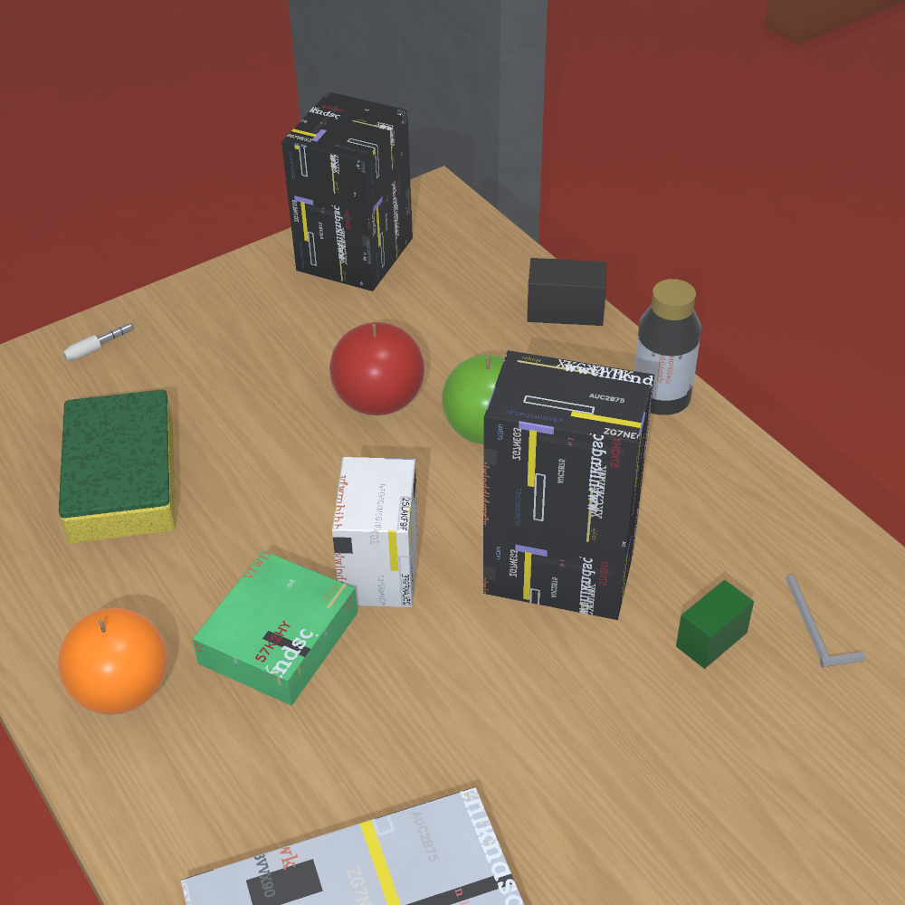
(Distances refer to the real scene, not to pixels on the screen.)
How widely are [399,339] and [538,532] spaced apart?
0.216m

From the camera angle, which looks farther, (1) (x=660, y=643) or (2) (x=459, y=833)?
(1) (x=660, y=643)

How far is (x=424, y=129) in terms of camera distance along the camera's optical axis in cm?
234.4

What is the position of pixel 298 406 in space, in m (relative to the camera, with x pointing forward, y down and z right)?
(1.069, -0.034, -0.116)

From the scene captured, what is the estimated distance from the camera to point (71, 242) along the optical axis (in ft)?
8.930

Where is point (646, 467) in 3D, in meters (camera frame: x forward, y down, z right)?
(1.020, 0.011, 0.139)

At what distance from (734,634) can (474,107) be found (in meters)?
1.439

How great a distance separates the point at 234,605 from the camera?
901 millimetres

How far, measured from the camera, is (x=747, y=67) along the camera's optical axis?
123.45 inches

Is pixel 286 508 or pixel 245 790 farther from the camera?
pixel 286 508

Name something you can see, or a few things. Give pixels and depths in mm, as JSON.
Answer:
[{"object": "box", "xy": [563, 481], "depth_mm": 846}]

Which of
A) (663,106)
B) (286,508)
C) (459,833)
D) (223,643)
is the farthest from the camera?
(663,106)

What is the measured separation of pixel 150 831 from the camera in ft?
2.696

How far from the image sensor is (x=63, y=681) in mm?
853

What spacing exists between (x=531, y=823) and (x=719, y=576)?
0.225 m

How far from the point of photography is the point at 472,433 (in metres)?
1.009

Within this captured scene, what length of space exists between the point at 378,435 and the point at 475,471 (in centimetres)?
8.0

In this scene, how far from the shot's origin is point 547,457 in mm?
835
